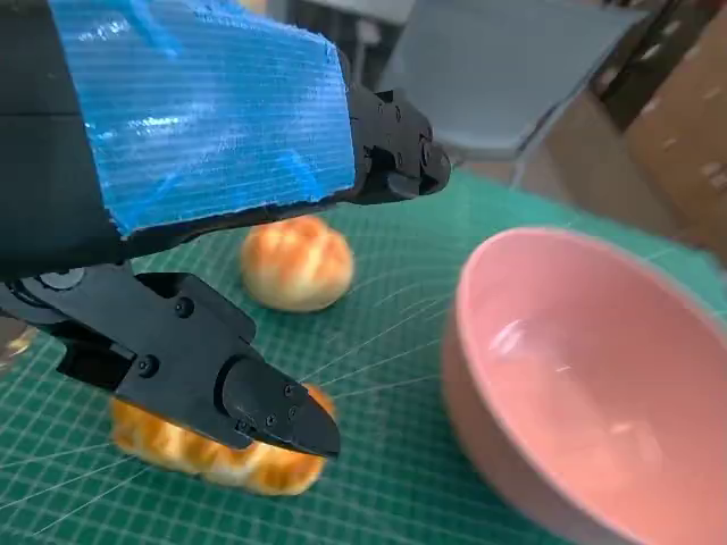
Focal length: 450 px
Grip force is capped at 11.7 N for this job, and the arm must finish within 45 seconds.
closer to camera: the spot at pixel (554, 360) or the bun seen at (298, 265)?
Answer: the bun seen at (298, 265)
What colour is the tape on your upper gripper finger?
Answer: The tape is bright blue.
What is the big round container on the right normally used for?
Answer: It is normally used for holding or serving food.
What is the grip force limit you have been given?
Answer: 11.7 N
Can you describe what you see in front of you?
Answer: My black gripper, with blue tape on one finger, reaches in from the left over a green gridded mat. Two golden-brown pieces that look like bread are on the mat, one round and one elongated, and a pink bowl is on the right. A grey chair-like object is blurred in the background.
What distance separates the loaf seen at (210, 455) from the spot at pixel (725, 201)? Roughly is fine.
Answer: 79 inches
